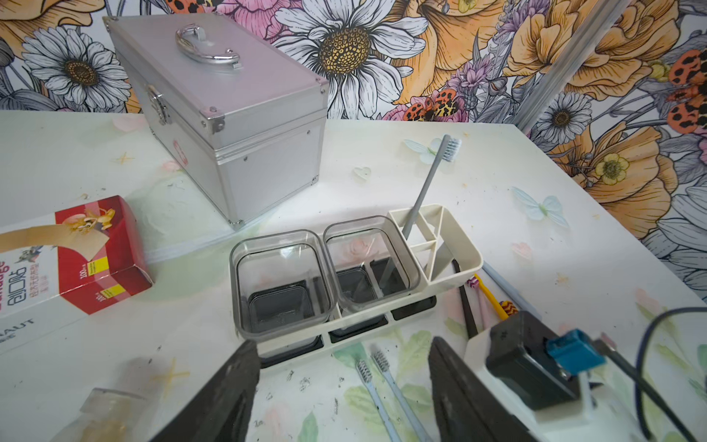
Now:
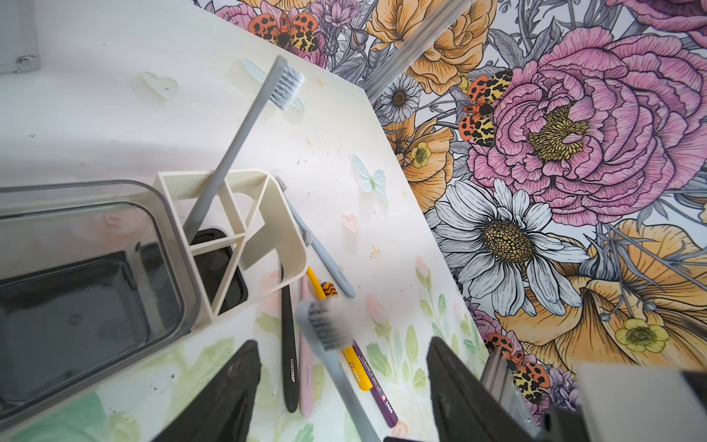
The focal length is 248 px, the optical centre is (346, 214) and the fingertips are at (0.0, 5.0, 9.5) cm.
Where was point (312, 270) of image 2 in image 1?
[486, 287]
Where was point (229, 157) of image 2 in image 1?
[421, 197]
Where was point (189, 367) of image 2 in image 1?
[405, 343]
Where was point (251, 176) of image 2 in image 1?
[431, 209]
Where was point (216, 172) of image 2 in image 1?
[414, 207]
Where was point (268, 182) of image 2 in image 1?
[444, 210]
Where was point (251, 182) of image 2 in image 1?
[432, 213]
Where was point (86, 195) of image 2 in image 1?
[358, 226]
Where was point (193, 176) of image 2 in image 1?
[403, 211]
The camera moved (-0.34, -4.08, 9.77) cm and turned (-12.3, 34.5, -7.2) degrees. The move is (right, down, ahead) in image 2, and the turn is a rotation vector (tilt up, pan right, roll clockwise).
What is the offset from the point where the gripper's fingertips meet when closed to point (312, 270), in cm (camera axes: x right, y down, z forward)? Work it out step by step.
Match in image 1: (486, 287)
Lens distortion: small
Corrected for the turn = (486, 287) rotated by (12.3, -34.5, 7.2) degrees = (317, 231)
Parallax in y = 231 - 270 = -39 px
Pixels from centre = 231 - 214 = 17 px
Depth = (focal length * move down - pixels from centre * move ahead) / parallax = (248 * (-4.08) - 17 * 9.77) / (-39) = (-1011.84 - 166.09) / (-39) = -1177.93 / (-39) = 30.2 cm
Right of the camera: about -4.2 cm
Down from the camera: about 6.4 cm
Offset = (right, down, depth) - fingertips = (-4.2, 6.4, 30.2) - (0.0, 5.0, 9.5) = (-4.2, 1.4, 20.7) cm
Is that point where the fingertips would close? no
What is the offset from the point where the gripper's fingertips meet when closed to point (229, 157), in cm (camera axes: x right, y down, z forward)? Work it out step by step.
Match in image 1: (421, 197)
Lens distortion: small
Corrected for the turn = (421, 197) rotated by (12.3, -34.5, 7.2) degrees = (272, 140)
Parallax in x = 272 - 229 = 43 px
Pixels from centre = 272 - 346 = -74 px
Depth = (focal length * move right - pixels from centre * move ahead) / parallax = (248 * (-0.34) - (-74) * 9.77) / 43 = (-84.32 - (-722.98)) / 43 = 638.66 / 43 = 14.9 cm
Right of the camera: about -7.0 cm
Down from the camera: about -3.2 cm
Offset = (right, down, depth) - fingertips = (-7.0, -3.2, 14.9) - (0.0, 5.0, 9.5) = (-7.0, -8.2, 5.4) cm
Is that point where the fingertips would close? no
